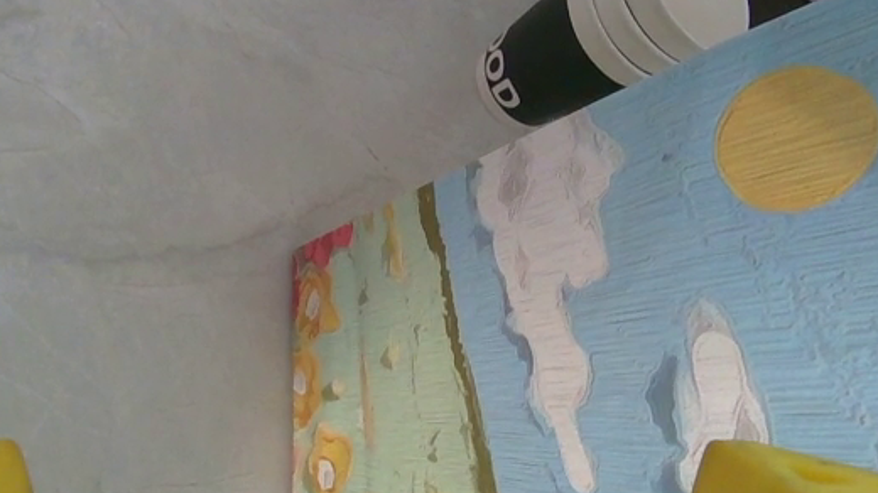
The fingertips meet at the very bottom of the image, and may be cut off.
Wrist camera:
How far forward until the jaws are level with the sun? A rough figure will do.
Answer:
0.07 m ahead.
In order to align with the sun, should the arm translate left or right?
Answer:
Right, no doubt.
